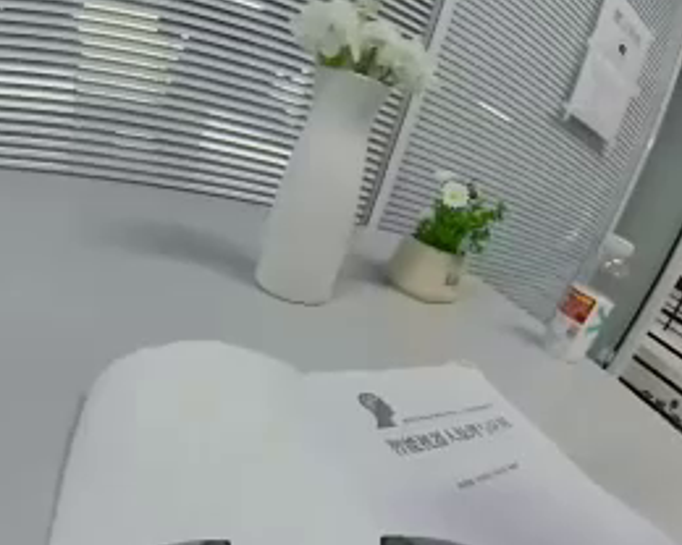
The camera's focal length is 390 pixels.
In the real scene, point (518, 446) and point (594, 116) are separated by 137.4 cm, point to point.
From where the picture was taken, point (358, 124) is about 39.5 cm away.
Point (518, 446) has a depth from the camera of 27.3 cm.
